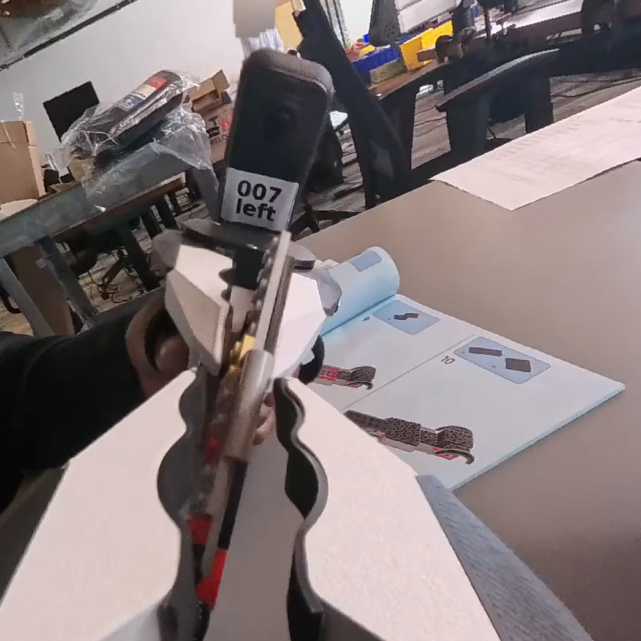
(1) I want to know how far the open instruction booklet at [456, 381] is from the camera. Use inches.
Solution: The camera is 12.1 inches from the open instruction booklet at [456, 381].
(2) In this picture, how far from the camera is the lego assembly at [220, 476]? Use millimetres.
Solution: Roughly 128 millimetres from the viewpoint.
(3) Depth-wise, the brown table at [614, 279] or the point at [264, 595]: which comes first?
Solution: Going with the point at [264, 595].
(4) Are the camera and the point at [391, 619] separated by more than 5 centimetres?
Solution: Yes
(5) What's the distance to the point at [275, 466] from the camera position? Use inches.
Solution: 11.3 inches, roughly.
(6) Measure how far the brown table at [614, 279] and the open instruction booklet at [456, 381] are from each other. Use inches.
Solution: I'd say 5.0 inches.
